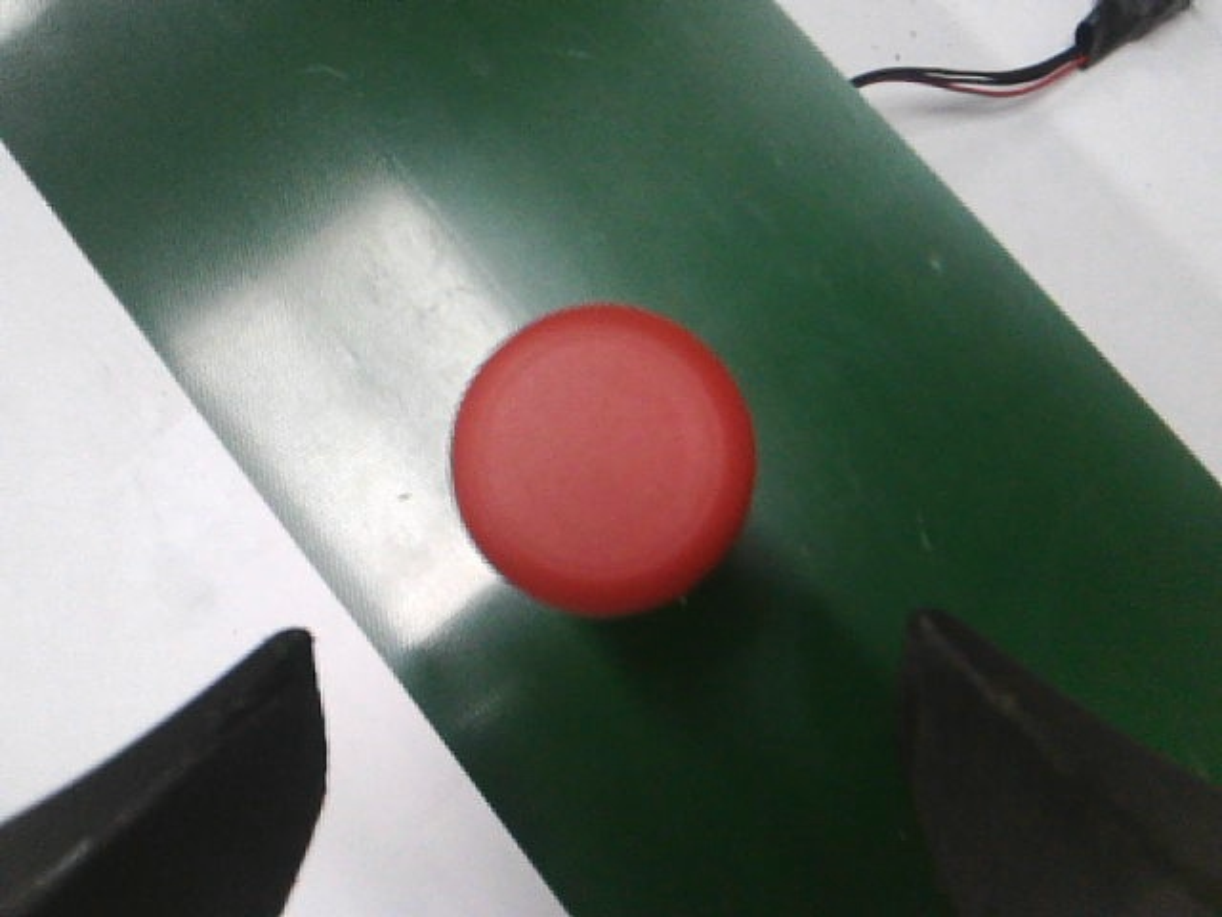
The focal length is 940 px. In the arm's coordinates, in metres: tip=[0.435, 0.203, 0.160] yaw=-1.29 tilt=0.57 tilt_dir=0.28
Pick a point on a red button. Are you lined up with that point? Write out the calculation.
Red button: pixel (604, 457)
Spot straight below the gripper: (628, 675)
Gap right in the picture ~ -0.002 m
Gap up in the picture ~ 0.027 m
Picture right, in the arm's axes = (cos(yaw), sin(yaw)) = (cos(-1.29), sin(-1.29)) = (0.277, -0.961)
Picture up, in the arm's axes = (-sin(yaw), cos(yaw)) = (0.961, 0.277)
Move = gap right * picture right + gap up * picture up = -0.002 * (0.277, -0.961) + 0.027 * (0.961, 0.277) = (0.025, 0.009) m
Goal = tip + move = (0.435, 0.203) + (0.025, 0.009) = (0.460, 0.212) m
Distance to move = sqrt(0.025**2 + 0.009**2) = 0.027 m
Lined up (within 0.02 m)? 0.027 >= 0.02, so no
